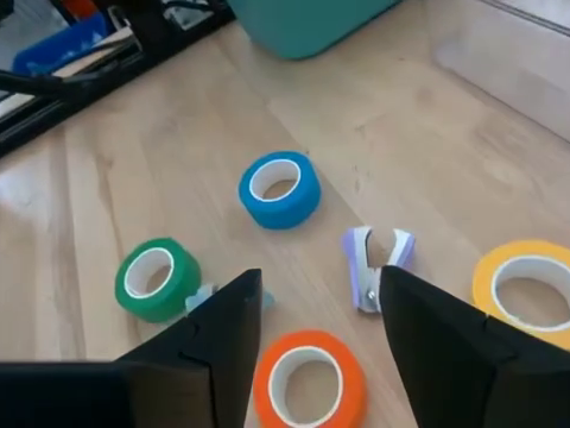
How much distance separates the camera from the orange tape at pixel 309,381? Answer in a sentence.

The picture puts the orange tape at pixel 309,381 at a depth of 234 millimetres.

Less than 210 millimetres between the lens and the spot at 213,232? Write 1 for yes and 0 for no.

0

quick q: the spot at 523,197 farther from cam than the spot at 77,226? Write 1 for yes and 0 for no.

0

